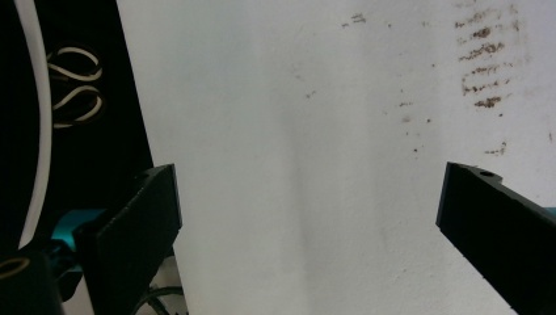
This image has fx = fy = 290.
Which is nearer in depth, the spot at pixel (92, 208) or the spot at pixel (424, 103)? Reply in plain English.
The spot at pixel (424, 103) is the nearer one.
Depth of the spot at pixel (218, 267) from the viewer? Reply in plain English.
I'd estimate 215 mm.
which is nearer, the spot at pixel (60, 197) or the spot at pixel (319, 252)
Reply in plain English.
Looks like the spot at pixel (319, 252).
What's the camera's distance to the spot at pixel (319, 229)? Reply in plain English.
207 mm from the camera.
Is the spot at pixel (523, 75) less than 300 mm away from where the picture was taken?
yes
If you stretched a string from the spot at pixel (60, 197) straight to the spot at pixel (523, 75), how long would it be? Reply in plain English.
It's about 429 mm.
